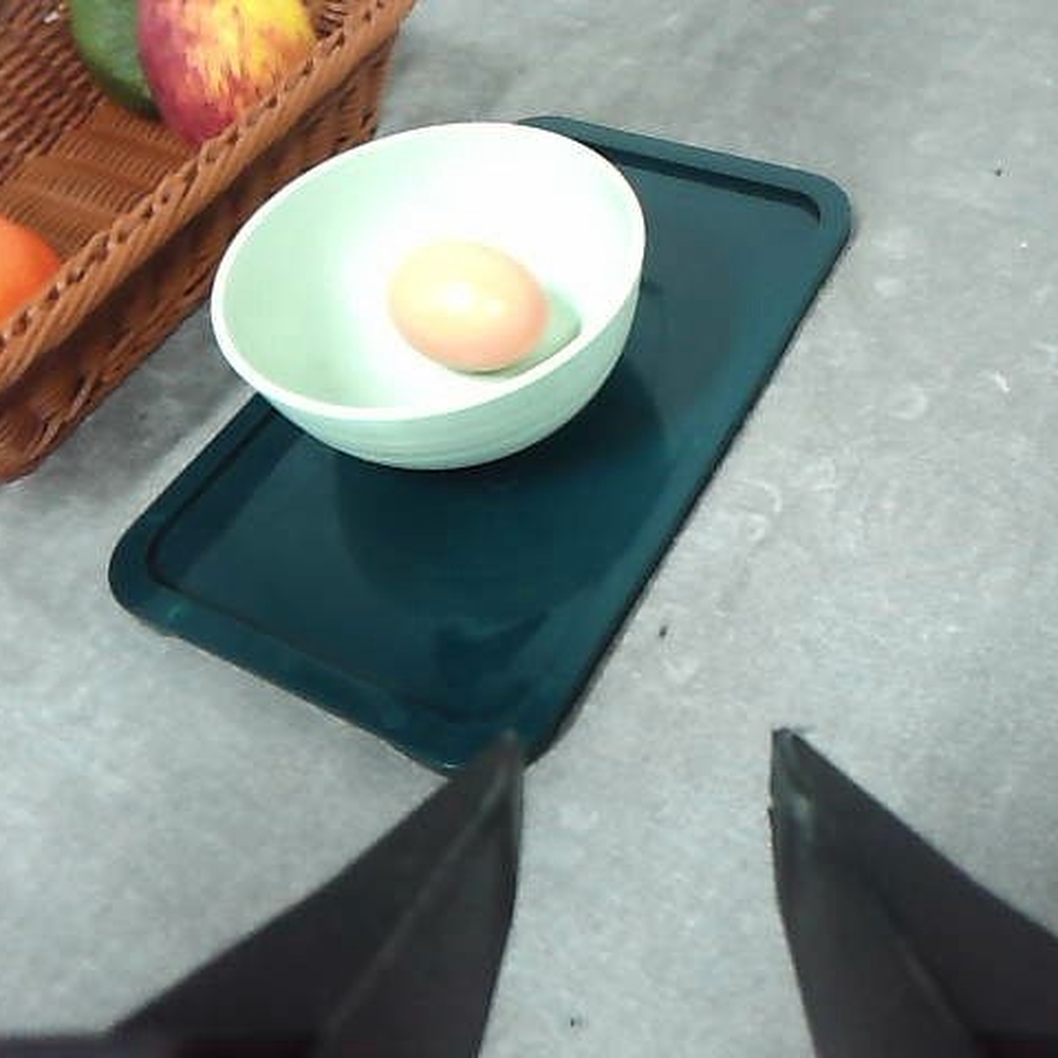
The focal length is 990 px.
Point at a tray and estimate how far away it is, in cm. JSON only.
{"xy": [444, 607], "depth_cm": 30.5}
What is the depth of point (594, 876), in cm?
25.9
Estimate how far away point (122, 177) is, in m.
0.442
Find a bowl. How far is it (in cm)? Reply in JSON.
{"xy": [303, 325], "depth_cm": 33.3}
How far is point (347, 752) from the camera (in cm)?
28.4
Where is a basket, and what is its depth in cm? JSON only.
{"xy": [142, 210], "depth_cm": 33.5}
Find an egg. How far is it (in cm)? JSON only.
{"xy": [470, 307], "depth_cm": 32.9}
